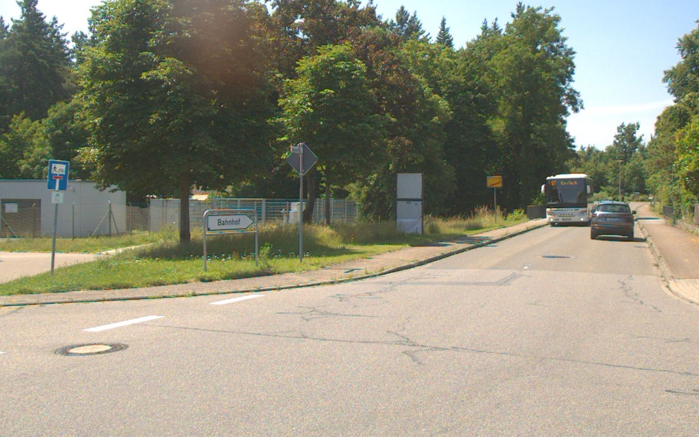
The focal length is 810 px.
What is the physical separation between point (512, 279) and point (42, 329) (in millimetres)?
9526

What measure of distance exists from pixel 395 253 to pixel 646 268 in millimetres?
7124

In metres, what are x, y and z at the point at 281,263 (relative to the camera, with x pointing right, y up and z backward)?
(-1.61, -1.02, -19.38)

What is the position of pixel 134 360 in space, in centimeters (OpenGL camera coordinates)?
(-211, -133, -811)

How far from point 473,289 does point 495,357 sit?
661 cm

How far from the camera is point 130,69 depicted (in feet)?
78.8

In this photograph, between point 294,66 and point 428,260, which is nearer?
point 428,260

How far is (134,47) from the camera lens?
24.2 meters

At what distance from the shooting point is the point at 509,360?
26.1 ft

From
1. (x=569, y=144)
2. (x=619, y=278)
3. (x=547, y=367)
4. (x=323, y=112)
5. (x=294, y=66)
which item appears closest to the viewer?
(x=547, y=367)

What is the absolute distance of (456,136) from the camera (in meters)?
70.8

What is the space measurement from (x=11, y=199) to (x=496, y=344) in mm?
55073

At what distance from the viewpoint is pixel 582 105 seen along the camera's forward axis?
71385 mm

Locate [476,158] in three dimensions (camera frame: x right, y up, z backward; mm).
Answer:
(11491, 5177, -73105)

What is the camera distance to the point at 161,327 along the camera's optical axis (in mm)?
10415

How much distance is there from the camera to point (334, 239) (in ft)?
91.6

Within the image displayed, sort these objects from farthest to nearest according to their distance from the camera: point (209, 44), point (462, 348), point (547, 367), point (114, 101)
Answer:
point (114, 101), point (209, 44), point (462, 348), point (547, 367)

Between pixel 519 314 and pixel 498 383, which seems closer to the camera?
pixel 498 383

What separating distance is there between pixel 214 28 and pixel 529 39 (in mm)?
53780

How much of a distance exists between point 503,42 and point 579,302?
61978 millimetres

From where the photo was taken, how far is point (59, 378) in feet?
24.1

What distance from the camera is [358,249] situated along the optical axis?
81.5 ft

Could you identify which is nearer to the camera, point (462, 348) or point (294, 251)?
point (462, 348)
